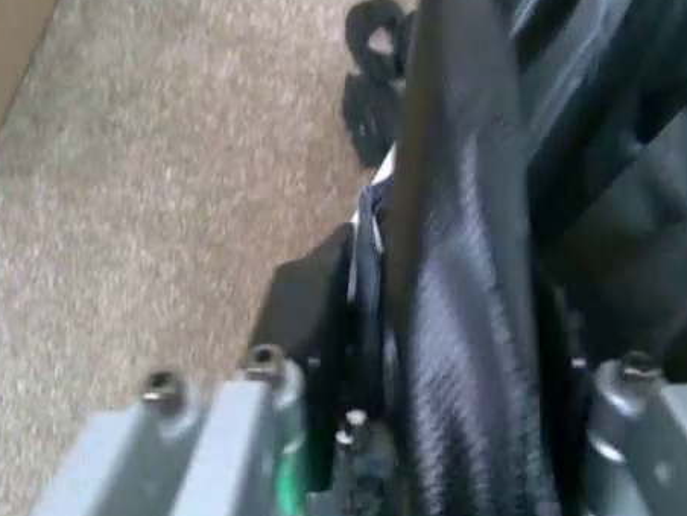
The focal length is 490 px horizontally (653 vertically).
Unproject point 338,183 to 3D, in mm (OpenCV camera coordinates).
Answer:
(-3, -43, 382)

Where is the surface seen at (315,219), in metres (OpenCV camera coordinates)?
(-0.019, -0.021, 0.370)

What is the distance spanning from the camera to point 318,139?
15.15 inches

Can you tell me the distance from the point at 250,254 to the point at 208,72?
106 mm

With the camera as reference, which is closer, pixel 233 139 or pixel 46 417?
pixel 46 417

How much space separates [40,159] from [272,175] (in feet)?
0.47

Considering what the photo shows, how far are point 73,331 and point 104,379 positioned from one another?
0.03 m

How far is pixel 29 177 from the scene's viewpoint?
316 millimetres

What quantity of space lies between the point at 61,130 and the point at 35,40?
45 mm

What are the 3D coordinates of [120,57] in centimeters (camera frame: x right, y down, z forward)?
(-15.0, -10.2, 34.9)

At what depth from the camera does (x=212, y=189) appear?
13.81 inches

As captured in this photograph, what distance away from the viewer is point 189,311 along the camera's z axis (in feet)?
1.08

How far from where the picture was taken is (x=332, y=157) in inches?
15.17

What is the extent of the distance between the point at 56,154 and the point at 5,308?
0.08m

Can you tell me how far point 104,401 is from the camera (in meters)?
0.30

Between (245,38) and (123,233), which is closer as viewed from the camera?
(123,233)

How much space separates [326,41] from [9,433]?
0.952 ft

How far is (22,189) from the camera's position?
12.34 inches

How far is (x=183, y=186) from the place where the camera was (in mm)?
345

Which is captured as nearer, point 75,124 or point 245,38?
point 75,124

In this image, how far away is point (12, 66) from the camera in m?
0.31
